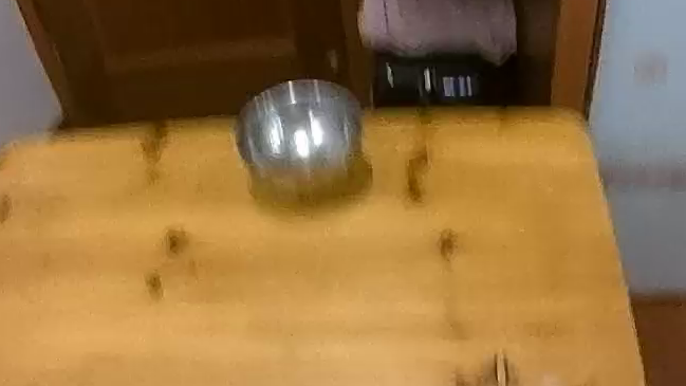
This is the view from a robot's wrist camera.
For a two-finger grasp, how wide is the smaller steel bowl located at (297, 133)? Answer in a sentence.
Width-wise, the smaller steel bowl located at (297, 133) comes in at 11.0 cm.
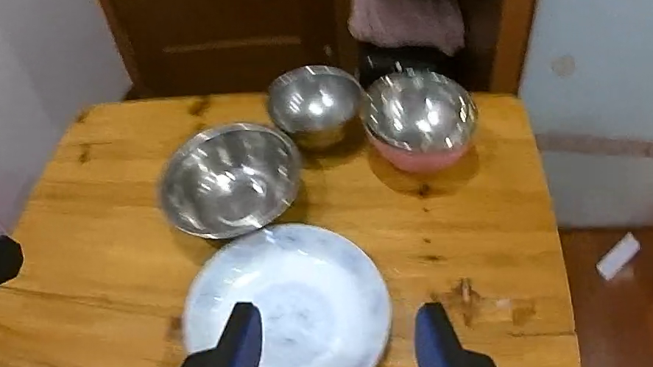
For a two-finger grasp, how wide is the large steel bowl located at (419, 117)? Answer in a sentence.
Width-wise, the large steel bowl located at (419, 117) comes in at 11.8 cm.
